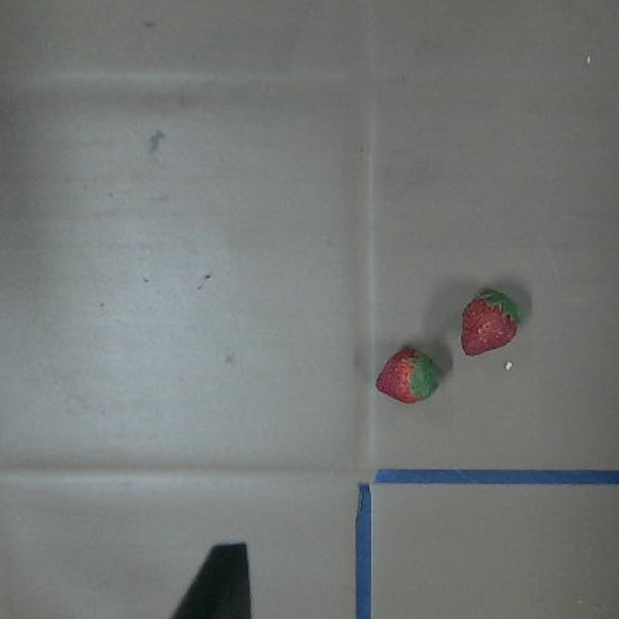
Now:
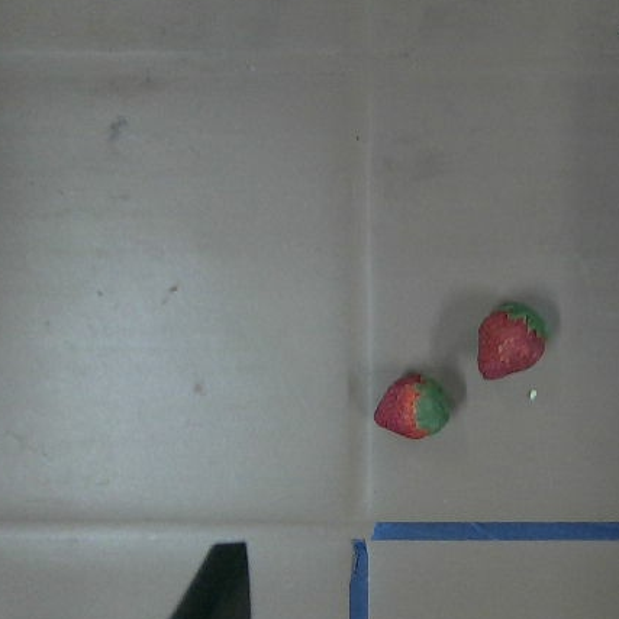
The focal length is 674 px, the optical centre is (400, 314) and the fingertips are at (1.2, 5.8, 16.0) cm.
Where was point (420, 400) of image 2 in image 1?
[413, 372]
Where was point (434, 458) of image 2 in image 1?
[425, 418]
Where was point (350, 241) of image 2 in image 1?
[355, 237]
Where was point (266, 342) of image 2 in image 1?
[285, 322]
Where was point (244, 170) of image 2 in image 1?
[265, 176]
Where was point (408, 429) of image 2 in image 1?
[403, 396]
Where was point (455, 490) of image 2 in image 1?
[443, 444]
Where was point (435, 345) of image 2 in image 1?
[427, 324]
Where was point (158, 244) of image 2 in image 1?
[194, 239]
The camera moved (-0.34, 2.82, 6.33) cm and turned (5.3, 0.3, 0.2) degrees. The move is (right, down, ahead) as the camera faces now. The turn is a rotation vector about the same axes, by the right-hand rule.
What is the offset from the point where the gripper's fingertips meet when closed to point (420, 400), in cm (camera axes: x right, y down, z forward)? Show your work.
Same point in image 1: (413, 372)
Lens distortion: small
With the camera's turn undone = (413, 372) rotated by (-5.3, -0.3, -0.2) degrees = (410, 435)
Disparity in y = 435 - 400 = 35 px
Pixels from centre = 435 - 314 = 121 px
Depth = (focal length * move down - pixels from centre * move ahead) / disparity = (674 * 2.82 - 121 * 6.33) / 35 = (1900.68 - 765.93) / 35 = 1134.75 / 35 = 32.4 cm
Right of the camera = (x - centre x) * depth / focal length = (420 - 400) * 32.4 / 674 = 1.0 cm
Down from the camera = (y - centre y) * depth / focal length = (400 - 314) * 32.4 / 674 = 4.1 cm
Offset = (right, down, depth) - fingertips = (1.0, 4.1, 32.4) - (1.2, 5.8, 16.0) = (-0.2, -1.7, 16.4) cm
Between the fingers? no
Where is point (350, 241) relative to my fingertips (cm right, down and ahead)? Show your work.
Same point in image 1: (355, 237)
Lens distortion: small
With the camera's turn undone = (355, 237) rotated by (-5.3, -0.3, -0.2) degrees = (352, 300)
Disparity in y = 300 - 241 = 59 px
Pixels from centre = 300 - 314 = -14 px
Depth = (focal length * move down - pixels from centre * move ahead) / disparity = (674 * 2.82 - (-14) * 6.33) / 59 = (1900.68 - (-88.62)) / 59 = 1989.3 / 59 = 33.7 cm
Right of the camera = (x - centre x) * depth / focal length = (350 - 400) * 33.7 / 674 = -2.5 cm
Down from the camera = (y - centre y) * depth / focal length = (241 - 314) * 33.7 / 674 = -3.7 cm
Offset = (right, down, depth) - fingertips = (-2.5, -3.7, 33.7) - (1.2, 5.8, 16.0) = (-3.7, -9.5, 17.7) cm
Between the fingers? no
